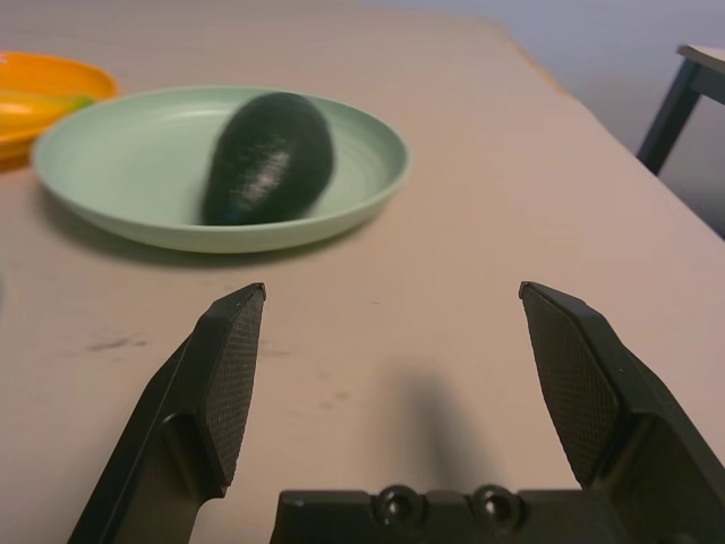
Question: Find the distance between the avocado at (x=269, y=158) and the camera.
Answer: About 20.0 cm.

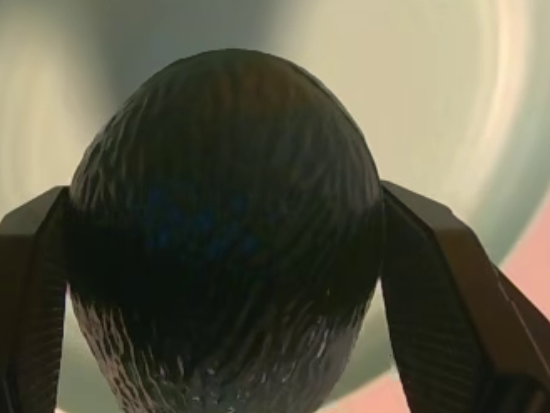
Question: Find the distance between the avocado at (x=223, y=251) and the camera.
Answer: About 10.1 cm.

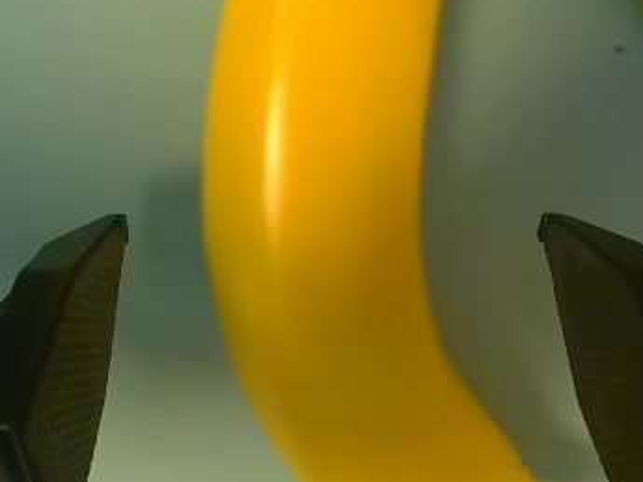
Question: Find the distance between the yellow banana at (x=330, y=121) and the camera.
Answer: About 11.5 cm.

